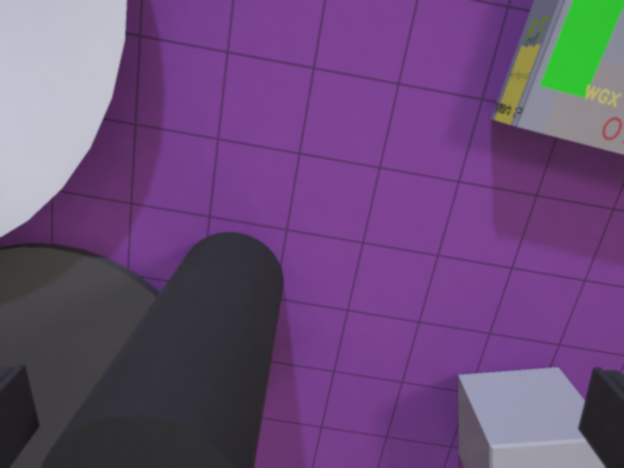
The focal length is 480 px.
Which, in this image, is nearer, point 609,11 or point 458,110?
point 609,11

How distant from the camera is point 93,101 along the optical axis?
0.433 ft

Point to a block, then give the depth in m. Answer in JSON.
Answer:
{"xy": [522, 421], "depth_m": 0.151}

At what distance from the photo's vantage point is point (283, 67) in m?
0.142

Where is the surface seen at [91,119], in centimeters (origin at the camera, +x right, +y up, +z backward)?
(-6.1, 3.2, -13.3)

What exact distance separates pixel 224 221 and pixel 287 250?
0.074 ft

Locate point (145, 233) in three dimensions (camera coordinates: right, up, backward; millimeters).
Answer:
(-55, 0, -160)

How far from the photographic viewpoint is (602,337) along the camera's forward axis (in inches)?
6.72

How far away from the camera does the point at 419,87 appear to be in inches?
5.65

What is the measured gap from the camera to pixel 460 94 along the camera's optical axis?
144 mm

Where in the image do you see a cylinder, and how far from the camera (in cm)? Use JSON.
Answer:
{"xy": [187, 369], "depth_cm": 8.9}

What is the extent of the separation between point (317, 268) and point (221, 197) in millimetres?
40

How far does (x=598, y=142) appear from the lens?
0.428ft

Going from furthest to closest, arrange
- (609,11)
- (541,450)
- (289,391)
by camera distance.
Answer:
(289,391), (541,450), (609,11)

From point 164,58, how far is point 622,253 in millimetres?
159

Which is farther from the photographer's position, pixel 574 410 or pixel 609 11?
pixel 574 410

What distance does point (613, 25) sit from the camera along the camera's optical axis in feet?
0.397

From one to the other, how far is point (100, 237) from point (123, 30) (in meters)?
0.068

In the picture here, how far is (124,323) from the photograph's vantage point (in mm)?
167

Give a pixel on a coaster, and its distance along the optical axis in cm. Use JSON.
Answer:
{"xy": [63, 328], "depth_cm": 16.8}
